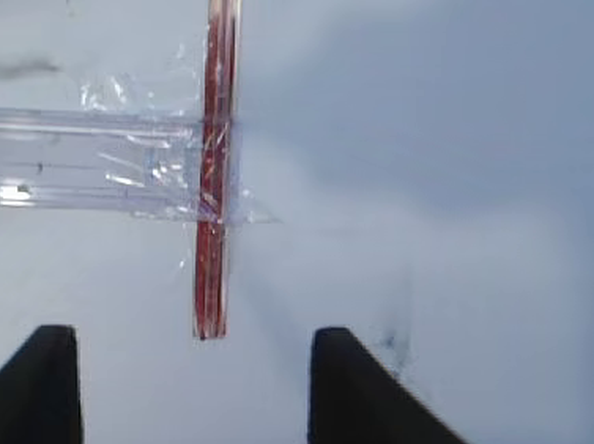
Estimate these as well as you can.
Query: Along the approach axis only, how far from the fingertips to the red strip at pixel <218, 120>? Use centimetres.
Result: 17.2
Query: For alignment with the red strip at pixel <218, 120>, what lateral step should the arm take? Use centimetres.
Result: right 0.9
